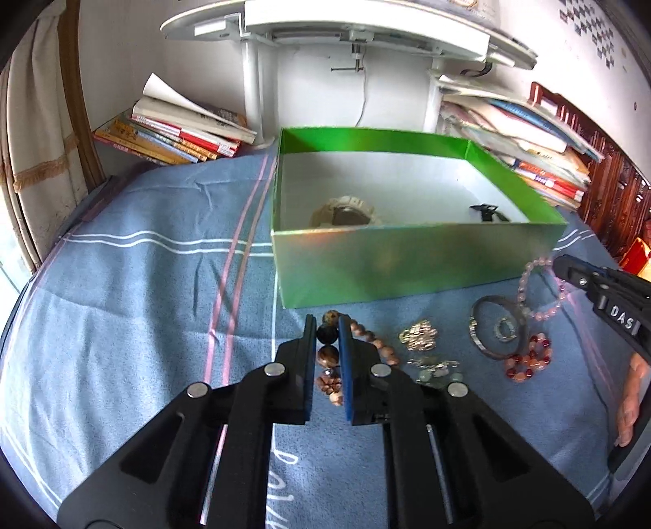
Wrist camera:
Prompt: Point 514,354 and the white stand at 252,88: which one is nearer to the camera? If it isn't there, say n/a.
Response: point 514,354

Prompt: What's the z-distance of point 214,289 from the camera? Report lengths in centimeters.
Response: 19.0cm

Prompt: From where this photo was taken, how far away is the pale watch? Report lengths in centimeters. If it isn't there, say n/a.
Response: 21.5cm

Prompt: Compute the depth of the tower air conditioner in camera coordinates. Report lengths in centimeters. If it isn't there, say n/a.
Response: n/a

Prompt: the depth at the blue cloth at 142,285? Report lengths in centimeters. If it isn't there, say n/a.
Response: 18.4cm

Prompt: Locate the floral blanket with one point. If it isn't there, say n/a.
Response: n/a

